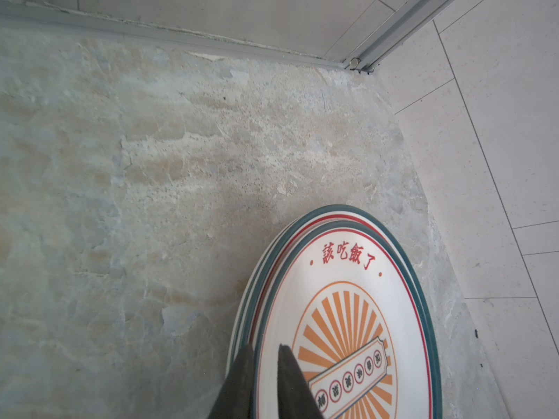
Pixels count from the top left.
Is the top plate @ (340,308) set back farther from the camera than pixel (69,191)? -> Yes.
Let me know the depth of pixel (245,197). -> Approx. 15.9 centimetres.
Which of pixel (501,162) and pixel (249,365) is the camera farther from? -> Pixel (501,162).
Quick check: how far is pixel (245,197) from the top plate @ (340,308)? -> Approx. 9.8 centimetres.
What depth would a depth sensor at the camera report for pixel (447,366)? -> Approx. 28.0 centimetres.
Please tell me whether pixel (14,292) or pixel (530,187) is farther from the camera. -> Pixel (530,187).
